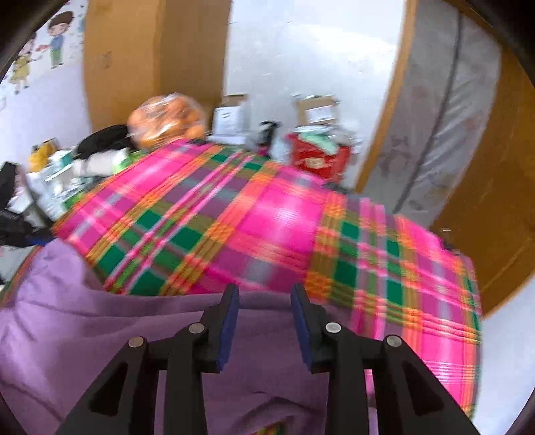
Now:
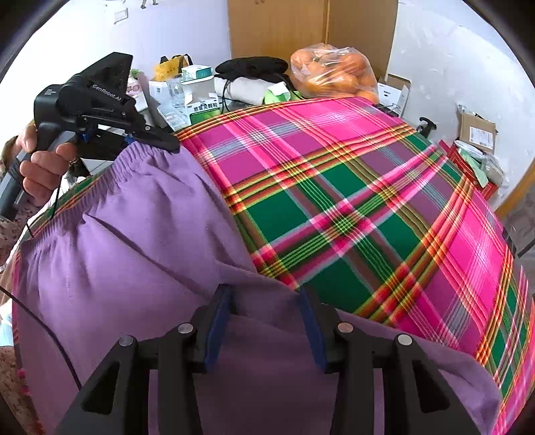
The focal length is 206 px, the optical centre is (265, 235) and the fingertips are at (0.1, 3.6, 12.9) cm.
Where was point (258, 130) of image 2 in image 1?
[98, 208]
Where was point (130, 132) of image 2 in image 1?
[26, 235]
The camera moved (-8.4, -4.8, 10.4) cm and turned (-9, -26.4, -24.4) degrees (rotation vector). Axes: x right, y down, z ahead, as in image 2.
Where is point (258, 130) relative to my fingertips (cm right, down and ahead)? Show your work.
Match in image 1: (98, 208)
Lens distortion: too large to triangulate
Depth by eye ~ 22.9 cm
Right of the camera ~ -0.8 cm
Down from the camera ~ -12.8 cm
Offset = (right, down, depth) - fingertips = (-0.8, -12.8, 22.9) - (0.1, 3.6, 12.9) = (-0.9, -16.4, 10.0) cm
Would closing now pinch that exact spot? no
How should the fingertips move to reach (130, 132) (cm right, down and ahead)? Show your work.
Match in image 1: (26, 235)
Lens distortion: too large to triangulate
Depth by eye ~ 15.3 cm
Right of the camera ~ -13.3 cm
Down from the camera ~ -10.2 cm
Offset = (right, down, depth) - fingertips = (-13.3, -10.2, 15.3) - (0.1, 3.6, 12.9) = (-13.4, -13.8, 2.4) cm
Would closing now pinch that exact spot? no
